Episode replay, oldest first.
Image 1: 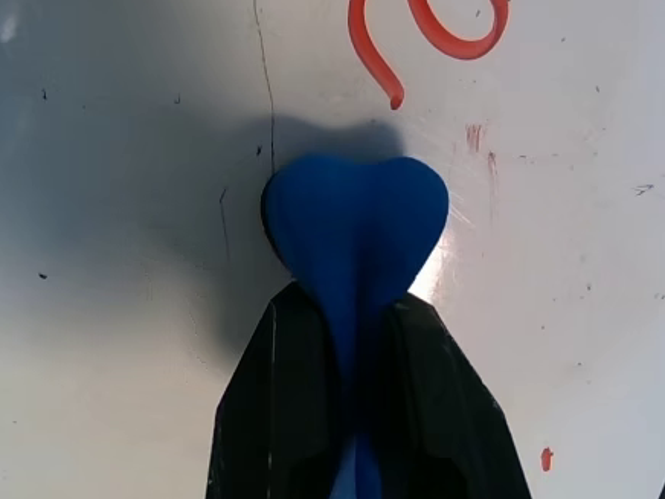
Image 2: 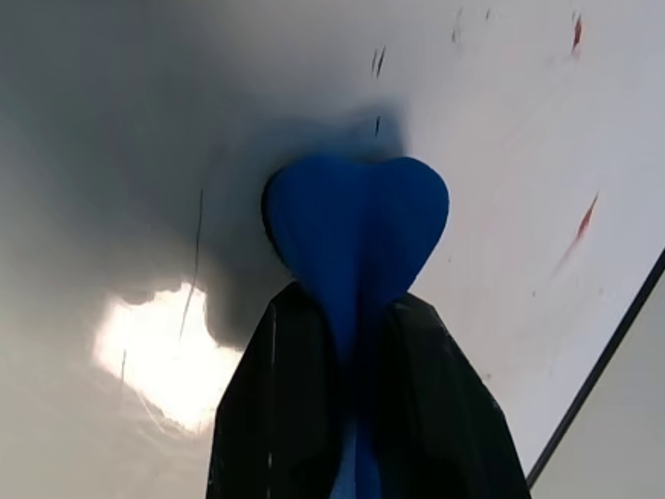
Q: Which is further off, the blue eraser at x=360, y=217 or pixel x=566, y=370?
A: pixel x=566, y=370
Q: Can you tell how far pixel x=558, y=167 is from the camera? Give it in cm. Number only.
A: 15
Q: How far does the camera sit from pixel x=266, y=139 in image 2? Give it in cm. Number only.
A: 11
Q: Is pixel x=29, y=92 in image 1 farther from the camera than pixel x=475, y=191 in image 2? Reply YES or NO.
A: NO
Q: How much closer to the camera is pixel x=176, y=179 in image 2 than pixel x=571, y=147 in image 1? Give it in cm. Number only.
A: 3
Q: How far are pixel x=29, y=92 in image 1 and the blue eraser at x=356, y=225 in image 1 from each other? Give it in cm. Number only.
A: 6
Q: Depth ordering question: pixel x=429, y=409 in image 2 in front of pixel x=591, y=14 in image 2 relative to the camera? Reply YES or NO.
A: YES
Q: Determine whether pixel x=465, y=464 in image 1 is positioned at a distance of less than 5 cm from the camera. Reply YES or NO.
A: NO
